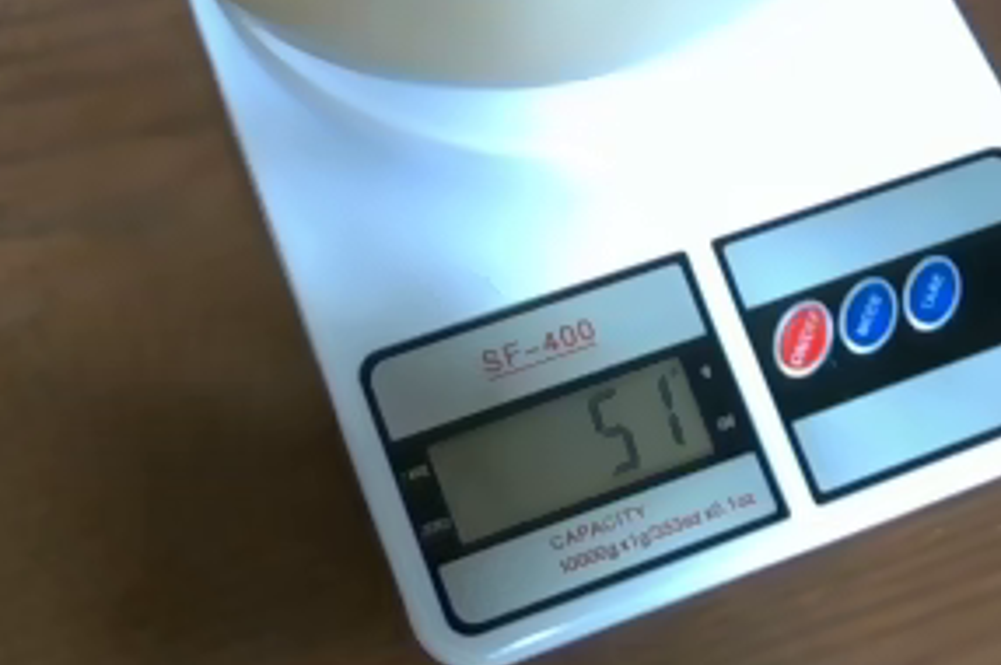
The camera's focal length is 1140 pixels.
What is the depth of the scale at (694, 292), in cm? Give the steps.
True size ≈ 14.9 cm
Edge pixels: (314, 335), (998, 87)
Apparent size = √((998 − 314)² + (335 − 87)²) = 728 px
Distance from the camera = focal length × true size / apparent size = 1140 × 14.9 / 728 = 23.3 cm
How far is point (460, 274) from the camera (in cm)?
21.8
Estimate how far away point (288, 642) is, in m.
0.219
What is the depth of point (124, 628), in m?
0.218
